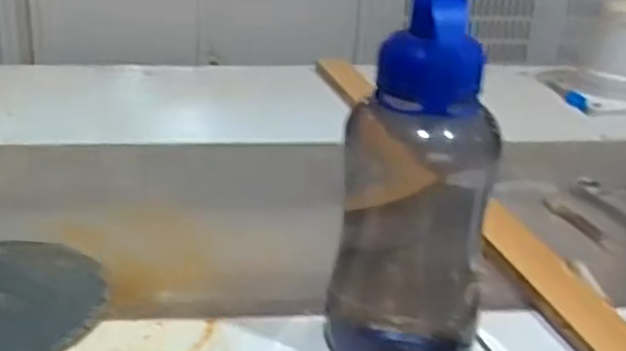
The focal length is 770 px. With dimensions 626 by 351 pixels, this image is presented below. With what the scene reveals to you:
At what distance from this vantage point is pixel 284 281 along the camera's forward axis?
656 mm

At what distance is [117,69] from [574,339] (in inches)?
29.33

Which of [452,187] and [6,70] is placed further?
[6,70]

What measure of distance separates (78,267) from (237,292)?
0.451 feet

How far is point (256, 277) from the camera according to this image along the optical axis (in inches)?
25.89

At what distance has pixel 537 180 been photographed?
0.883m

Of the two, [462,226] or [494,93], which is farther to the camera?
[494,93]

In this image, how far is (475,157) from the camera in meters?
0.512

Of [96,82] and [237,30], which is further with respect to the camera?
[237,30]

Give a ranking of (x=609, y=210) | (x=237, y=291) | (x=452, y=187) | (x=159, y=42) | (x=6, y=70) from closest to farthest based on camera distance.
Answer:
(x=452, y=187), (x=237, y=291), (x=609, y=210), (x=6, y=70), (x=159, y=42)

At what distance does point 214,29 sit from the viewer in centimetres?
225.4

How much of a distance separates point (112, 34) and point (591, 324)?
6.309ft

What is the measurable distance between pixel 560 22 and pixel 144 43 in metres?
1.310

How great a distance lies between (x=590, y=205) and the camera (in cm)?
81.2

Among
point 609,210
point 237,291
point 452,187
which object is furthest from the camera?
point 609,210

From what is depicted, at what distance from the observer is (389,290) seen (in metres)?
0.543

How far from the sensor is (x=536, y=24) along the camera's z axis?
248.4cm

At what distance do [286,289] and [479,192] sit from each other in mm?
202

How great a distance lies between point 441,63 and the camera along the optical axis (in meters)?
0.451

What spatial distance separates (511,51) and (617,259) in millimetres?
1902

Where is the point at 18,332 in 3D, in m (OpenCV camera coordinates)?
(-0.220, 0.118, 0.567)

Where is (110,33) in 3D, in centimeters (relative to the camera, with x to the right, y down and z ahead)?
(-60.7, -42.8, 226.0)

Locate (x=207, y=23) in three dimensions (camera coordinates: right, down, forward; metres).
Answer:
(-0.311, -0.448, 2.247)
